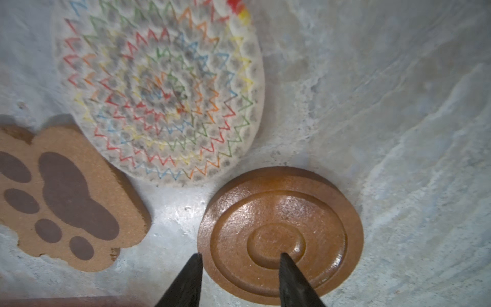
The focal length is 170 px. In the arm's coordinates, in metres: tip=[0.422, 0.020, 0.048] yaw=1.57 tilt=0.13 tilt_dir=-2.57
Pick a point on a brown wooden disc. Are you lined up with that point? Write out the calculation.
Brown wooden disc: pixel (279, 212)
Where the gripper would land: (241, 229)
Gap right in the image ≈ 0.024 m
Gap up in the image ≈ 0.014 m
Image right, in the arm's axes = (cos(yaw), sin(yaw)) = (cos(1.57), sin(1.57)) = (0.001, 1.000)
Image up, in the arm's axes = (-sin(yaw), cos(yaw)) = (-1.000, 0.001)
Move = gap right × image right + gap up × image up = 0.024 × (0.001, 1.000) + 0.014 × (-1.000, 0.001) = (-0.014, 0.024) m
Target = tip + move = (0.422, 0.020) + (-0.014, 0.024) = (0.408, 0.044) m
Length of the move = √((-0.014)² + 0.024²) = 0.028 m
Lined up (within 0.02 m)? 0.028 ≥ 0.02, so no
